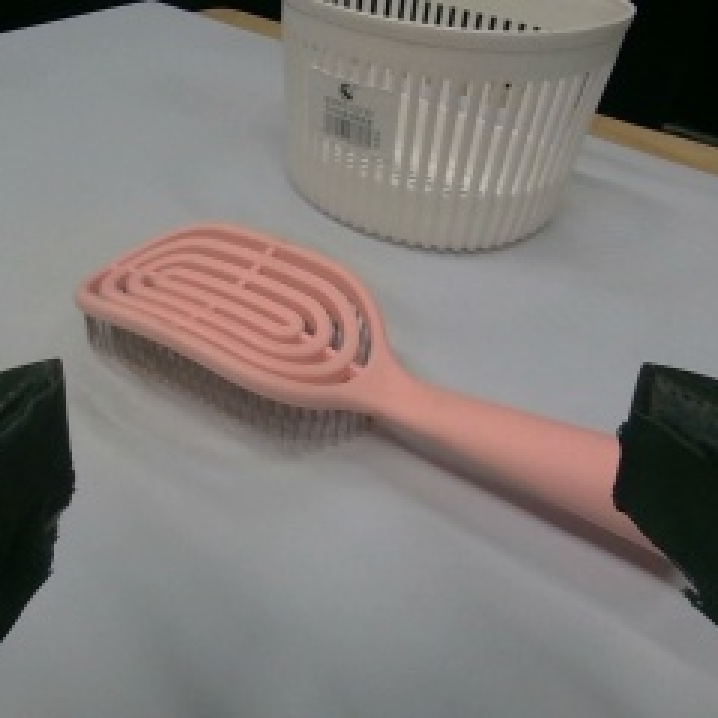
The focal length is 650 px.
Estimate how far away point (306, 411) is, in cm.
22.9
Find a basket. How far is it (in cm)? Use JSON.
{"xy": [444, 91], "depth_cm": 25.8}
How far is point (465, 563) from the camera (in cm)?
18.9
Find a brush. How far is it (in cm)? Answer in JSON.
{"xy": [231, 312], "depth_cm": 22.3}
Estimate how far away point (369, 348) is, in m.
0.222
